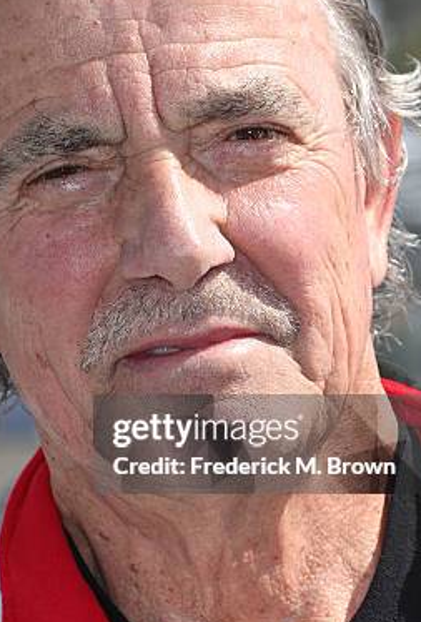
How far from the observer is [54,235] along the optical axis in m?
1.51

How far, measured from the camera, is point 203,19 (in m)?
1.50

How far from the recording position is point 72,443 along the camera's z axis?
5.10ft

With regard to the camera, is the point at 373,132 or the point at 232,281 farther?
the point at 373,132

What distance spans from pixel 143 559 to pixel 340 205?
445mm

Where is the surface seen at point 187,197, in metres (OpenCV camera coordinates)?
(-0.02, -0.11, 1.45)

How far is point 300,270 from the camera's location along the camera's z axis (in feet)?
4.85

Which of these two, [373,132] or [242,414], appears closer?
[242,414]

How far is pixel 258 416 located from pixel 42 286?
27 centimetres

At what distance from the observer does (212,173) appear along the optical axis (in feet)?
4.86

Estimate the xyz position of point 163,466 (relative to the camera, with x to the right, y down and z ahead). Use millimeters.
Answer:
(-47, 155, 1453)

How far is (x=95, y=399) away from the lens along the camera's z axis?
149 cm

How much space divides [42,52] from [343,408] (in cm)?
50

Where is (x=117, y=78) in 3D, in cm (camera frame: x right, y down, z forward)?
(-10, -24, 148)

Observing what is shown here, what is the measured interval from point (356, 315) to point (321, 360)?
0.28 feet

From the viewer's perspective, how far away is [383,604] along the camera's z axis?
1.55 metres

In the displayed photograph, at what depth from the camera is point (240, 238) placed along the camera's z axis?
1.45 m

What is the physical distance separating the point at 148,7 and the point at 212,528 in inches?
21.7

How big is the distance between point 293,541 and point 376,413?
0.59 ft

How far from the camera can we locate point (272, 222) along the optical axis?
1473 mm
